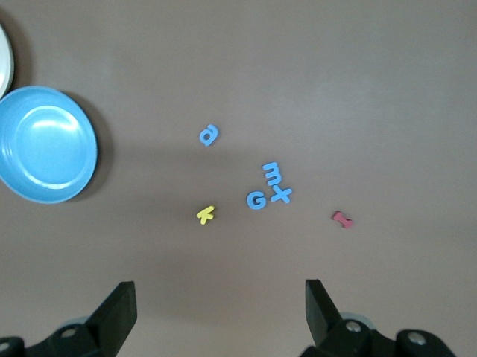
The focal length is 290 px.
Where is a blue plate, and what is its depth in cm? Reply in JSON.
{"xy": [48, 146], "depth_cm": 50.6}
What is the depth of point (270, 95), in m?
0.462
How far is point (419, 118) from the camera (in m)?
0.448
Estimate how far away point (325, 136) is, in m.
0.466
